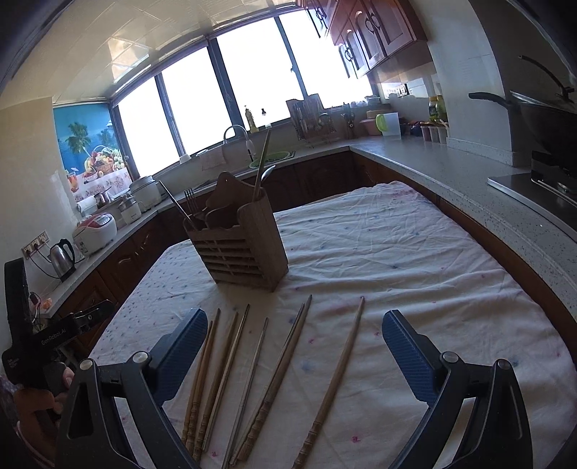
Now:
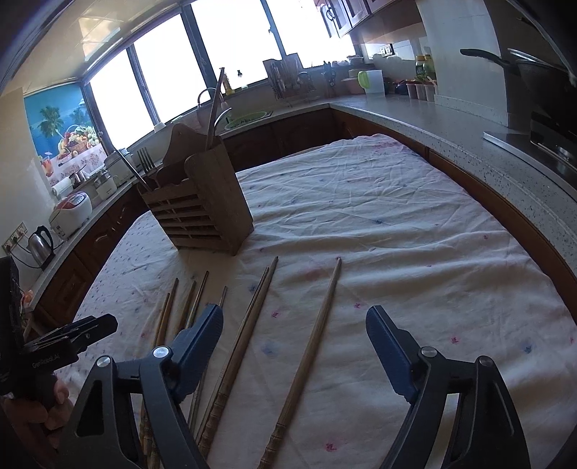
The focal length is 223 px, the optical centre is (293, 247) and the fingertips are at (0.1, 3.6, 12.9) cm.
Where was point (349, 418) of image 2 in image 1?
[370, 416]
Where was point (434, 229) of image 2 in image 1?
[440, 272]
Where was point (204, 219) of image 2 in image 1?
[249, 260]
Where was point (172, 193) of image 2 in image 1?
[220, 236]
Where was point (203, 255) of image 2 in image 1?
[242, 290]
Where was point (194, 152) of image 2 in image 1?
[242, 201]
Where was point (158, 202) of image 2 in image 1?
[203, 241]
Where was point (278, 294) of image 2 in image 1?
[313, 325]
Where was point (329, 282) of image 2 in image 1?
[355, 316]
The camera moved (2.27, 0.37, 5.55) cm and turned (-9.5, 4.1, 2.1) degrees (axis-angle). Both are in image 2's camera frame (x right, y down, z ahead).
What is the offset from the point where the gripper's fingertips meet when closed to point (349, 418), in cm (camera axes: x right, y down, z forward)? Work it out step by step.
Match in image 1: (370, 416)
Lens distortion: too large to triangulate
Depth ≈ 11.2 cm
Right of the camera ≈ 3.7 cm
Down from the camera ≈ 11.3 cm
Offset = (right, down, depth) - fingertips = (3.7, 11.3, 11.2) - (0.1, 3.6, 12.9) = (3.6, 7.7, -1.7) cm
Between the fingers? no
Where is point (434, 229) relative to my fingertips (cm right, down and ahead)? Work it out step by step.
Match in image 1: (440, 272)
Lens distortion: too large to triangulate
Depth ≈ 21.4 cm
Right of the camera ≈ 16.0 cm
Down from the camera ≈ -2.1 cm
Offset = (right, down, depth) - fingertips = (16.0, -2.1, 21.4) - (0.1, 3.6, 12.9) = (15.9, -5.7, 8.5) cm
Between the fingers? no
